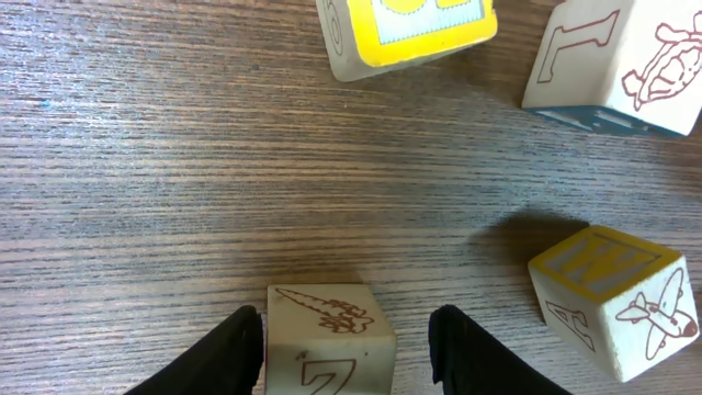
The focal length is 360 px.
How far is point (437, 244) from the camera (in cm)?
11.6
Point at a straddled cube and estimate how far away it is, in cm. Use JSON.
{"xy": [327, 352], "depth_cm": 8.0}
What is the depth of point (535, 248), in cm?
12.5
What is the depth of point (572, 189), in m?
0.12
